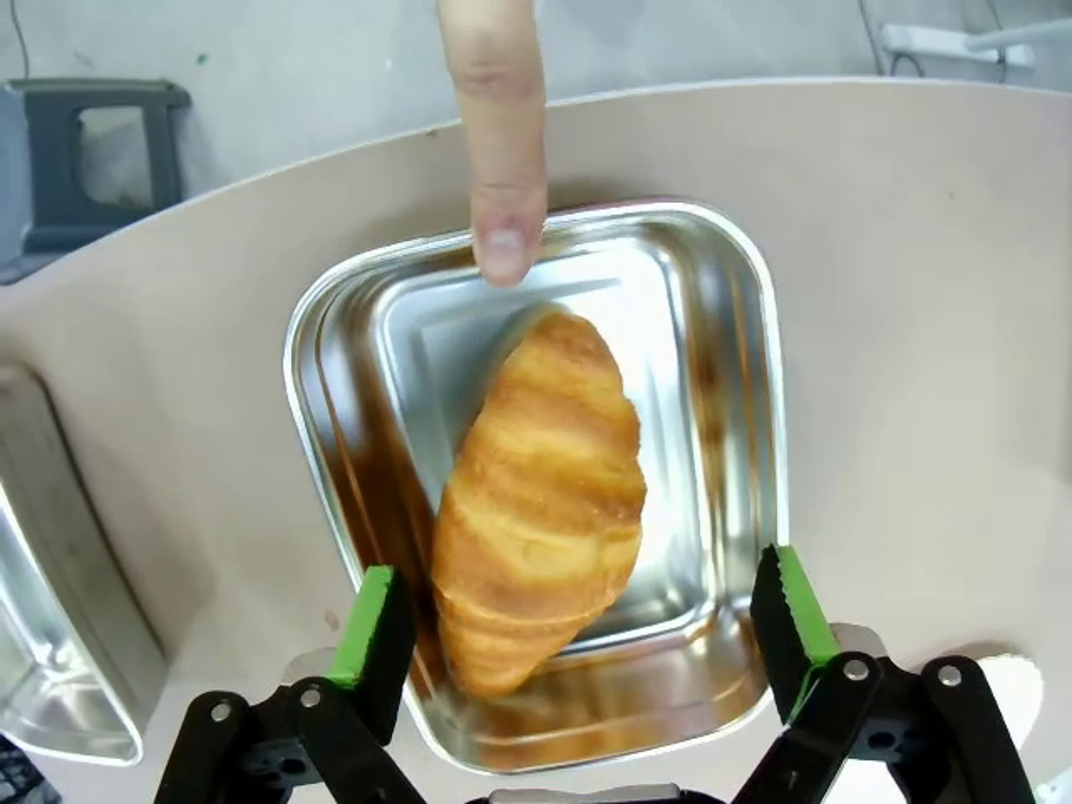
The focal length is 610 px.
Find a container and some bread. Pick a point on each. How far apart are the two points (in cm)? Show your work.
Container: pixel (729, 302), depth ~ 16.6 cm
Bread: pixel (536, 494), depth ~ 17.4 cm
Gap across the image ~ 7.8 cm
Depth gap = 17.4 - 16.6 = 0.8 cm
Distance = sqrt(gap across the image**2 + depth gap**2) = sqrt(7.8**2 + 0.8**2) = 7.8 cm
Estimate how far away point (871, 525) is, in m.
0.23
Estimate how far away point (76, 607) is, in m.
0.18
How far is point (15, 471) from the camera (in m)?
0.16
